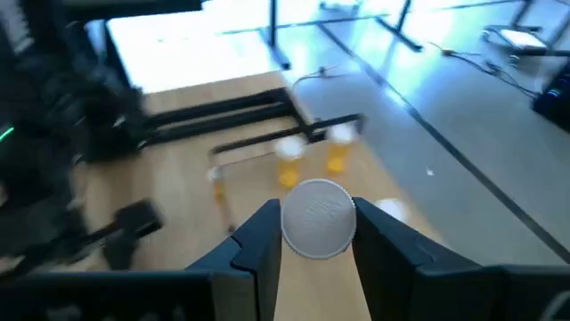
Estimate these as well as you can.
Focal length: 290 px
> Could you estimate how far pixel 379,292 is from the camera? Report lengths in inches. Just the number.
3.0
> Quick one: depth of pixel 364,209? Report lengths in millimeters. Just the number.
94
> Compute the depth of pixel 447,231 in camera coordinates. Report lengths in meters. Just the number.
1.398
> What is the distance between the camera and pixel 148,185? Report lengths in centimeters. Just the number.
49.8
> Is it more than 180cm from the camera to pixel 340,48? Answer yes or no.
yes
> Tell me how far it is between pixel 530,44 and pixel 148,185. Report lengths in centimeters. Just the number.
340.5
